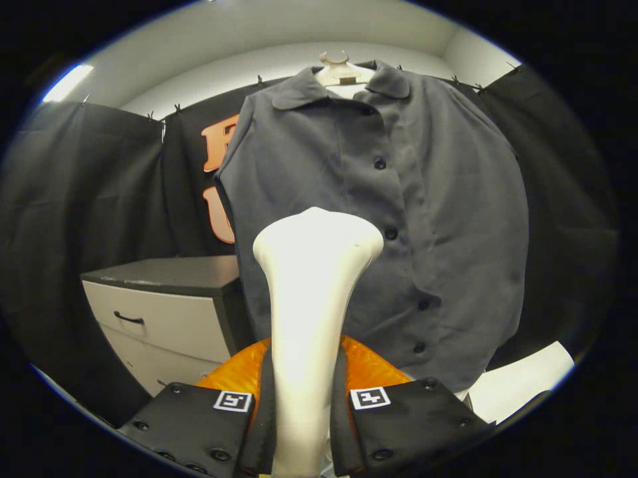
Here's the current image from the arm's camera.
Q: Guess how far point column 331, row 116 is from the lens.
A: 0.262 meters
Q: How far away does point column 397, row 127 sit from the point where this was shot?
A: 0.249 meters
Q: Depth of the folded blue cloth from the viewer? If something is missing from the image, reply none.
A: none
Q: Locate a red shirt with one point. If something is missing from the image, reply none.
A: none
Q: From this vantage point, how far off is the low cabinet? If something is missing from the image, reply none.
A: 0.283 meters
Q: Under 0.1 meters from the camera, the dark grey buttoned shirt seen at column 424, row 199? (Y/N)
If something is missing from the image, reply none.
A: N
